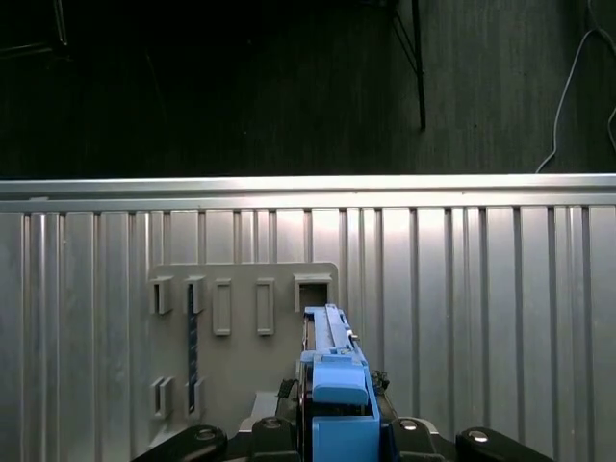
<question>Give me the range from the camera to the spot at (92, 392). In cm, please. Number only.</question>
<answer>42.1</answer>
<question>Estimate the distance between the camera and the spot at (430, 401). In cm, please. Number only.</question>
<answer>42.2</answer>
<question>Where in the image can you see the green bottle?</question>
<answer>Not in frame.</answer>
